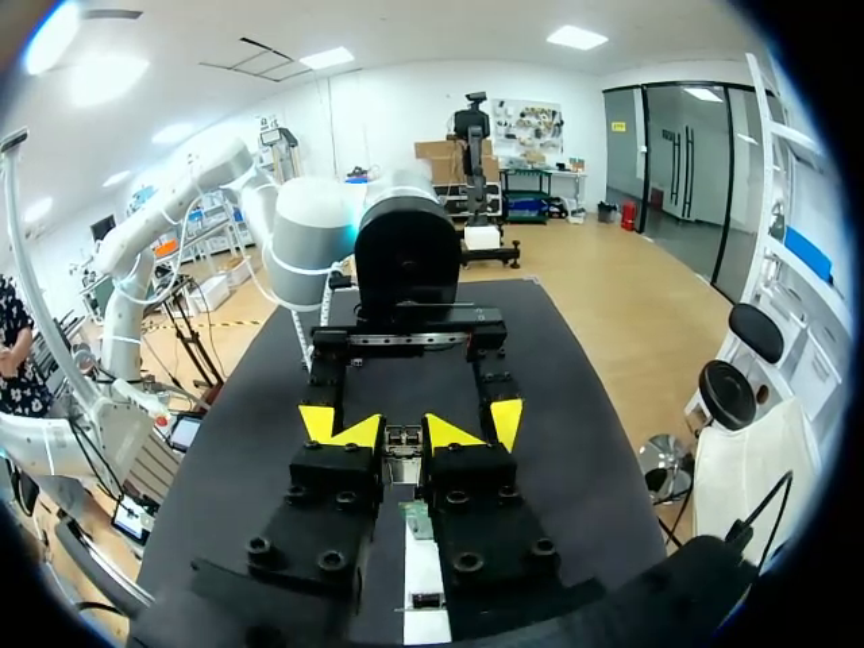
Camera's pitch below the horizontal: 35 degrees
